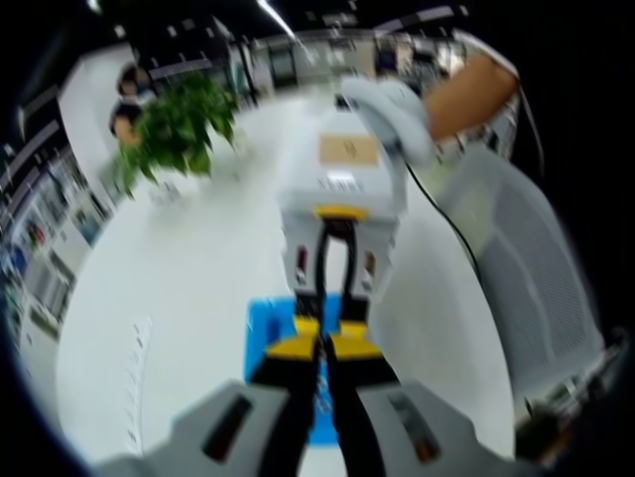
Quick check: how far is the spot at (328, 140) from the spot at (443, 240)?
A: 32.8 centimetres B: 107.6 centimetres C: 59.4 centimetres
A
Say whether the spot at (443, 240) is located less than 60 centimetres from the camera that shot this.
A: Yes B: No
A
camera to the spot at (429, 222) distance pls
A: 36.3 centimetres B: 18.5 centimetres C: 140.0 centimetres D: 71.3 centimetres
A
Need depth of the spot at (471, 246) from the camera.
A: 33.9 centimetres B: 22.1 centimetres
A
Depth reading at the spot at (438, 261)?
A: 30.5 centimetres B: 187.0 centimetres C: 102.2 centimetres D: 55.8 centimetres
A
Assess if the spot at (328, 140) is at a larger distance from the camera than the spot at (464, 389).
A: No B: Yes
A
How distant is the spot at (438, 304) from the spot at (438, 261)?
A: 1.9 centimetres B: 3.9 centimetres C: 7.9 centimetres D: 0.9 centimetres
C
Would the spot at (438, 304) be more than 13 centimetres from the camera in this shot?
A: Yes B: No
A
